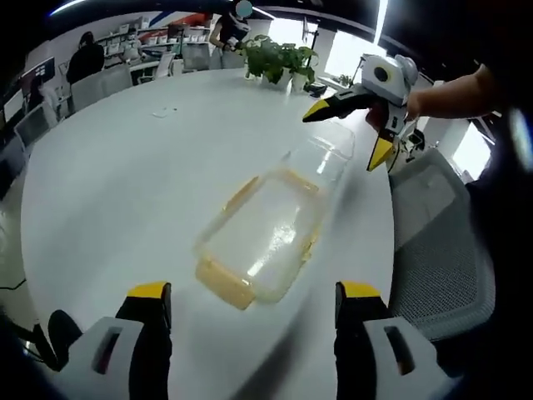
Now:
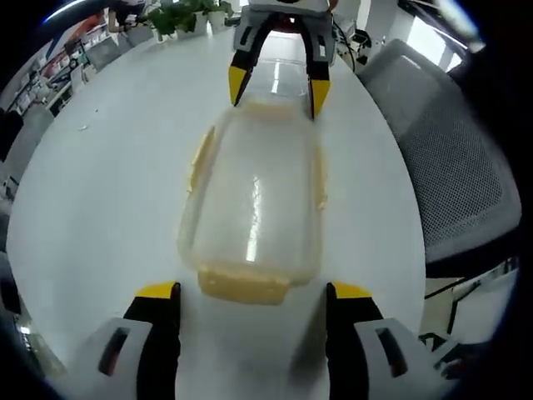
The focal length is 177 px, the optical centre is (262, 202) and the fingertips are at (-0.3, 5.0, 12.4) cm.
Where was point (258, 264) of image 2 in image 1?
[246, 274]
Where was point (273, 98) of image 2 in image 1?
[312, 176]
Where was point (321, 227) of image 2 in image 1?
[299, 273]
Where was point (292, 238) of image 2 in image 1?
[277, 270]
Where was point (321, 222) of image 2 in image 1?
[300, 269]
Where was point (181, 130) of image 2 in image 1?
[234, 166]
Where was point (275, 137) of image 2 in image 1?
[297, 204]
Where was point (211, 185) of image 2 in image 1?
[237, 214]
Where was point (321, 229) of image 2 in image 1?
[298, 274]
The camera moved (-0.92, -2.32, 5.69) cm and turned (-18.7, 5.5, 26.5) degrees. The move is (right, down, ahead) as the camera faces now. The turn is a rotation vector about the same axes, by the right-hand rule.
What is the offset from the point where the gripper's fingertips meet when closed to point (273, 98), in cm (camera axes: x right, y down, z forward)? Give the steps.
Match in image 1: (312, 176)
Lens distortion: too large to triangulate
Depth: about 21.4 cm
Right of the camera: about 1.6 cm
Down from the camera: about -14.3 cm
Offset = (right, down, depth) - fingertips = (1.6, -14.3, 21.4) - (-0.3, 5.0, 12.4) = (1.9, -19.3, 9.0) cm
Between the fingers? no
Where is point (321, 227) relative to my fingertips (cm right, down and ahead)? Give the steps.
Match in image 1: (299, 273)
Lens distortion: too large to triangulate
Depth: about 14.0 cm
Right of the camera: about 5.0 cm
Down from the camera: about 2.1 cm
Offset = (right, down, depth) - fingertips = (5.0, 2.1, 14.0) - (-0.3, 5.0, 12.4) = (5.3, -2.9, 1.6) cm
Between the fingers? no
